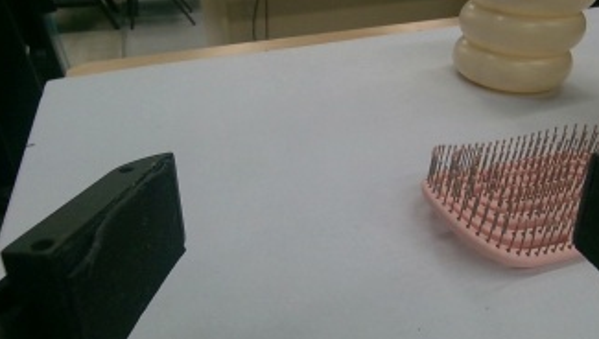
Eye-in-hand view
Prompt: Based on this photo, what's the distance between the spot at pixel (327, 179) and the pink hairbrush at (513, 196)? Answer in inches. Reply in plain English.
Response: 4.1 inches or so.

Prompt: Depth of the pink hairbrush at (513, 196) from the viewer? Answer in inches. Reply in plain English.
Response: The pink hairbrush at (513, 196) sits about 8.0 inches away.

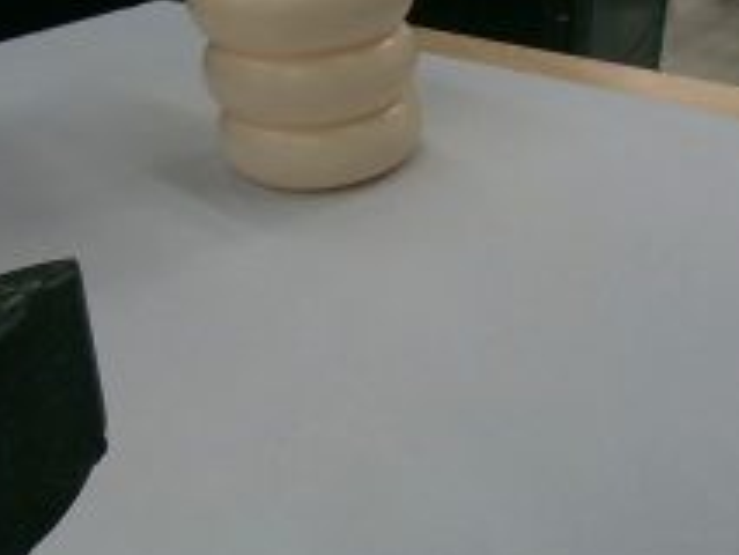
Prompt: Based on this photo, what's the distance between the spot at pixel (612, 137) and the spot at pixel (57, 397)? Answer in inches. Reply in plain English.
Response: 13.9 inches or so.

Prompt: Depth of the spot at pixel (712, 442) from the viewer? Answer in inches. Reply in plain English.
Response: The spot at pixel (712, 442) sits about 8.2 inches away.

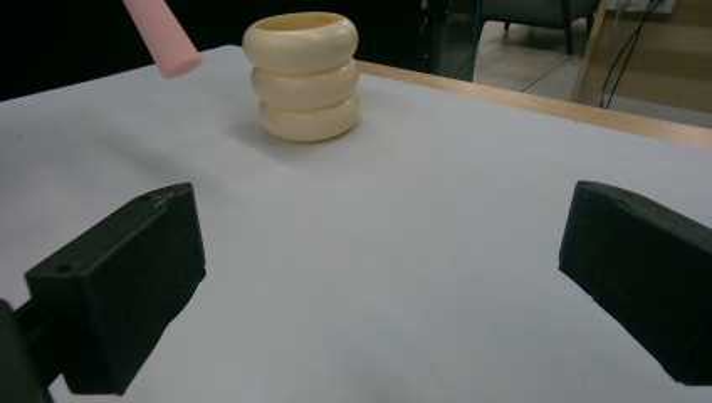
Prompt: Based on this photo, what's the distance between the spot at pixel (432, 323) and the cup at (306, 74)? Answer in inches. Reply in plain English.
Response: 8.9 inches or so.

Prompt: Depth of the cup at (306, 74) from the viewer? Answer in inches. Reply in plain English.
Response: The cup at (306, 74) sits about 12.2 inches away.

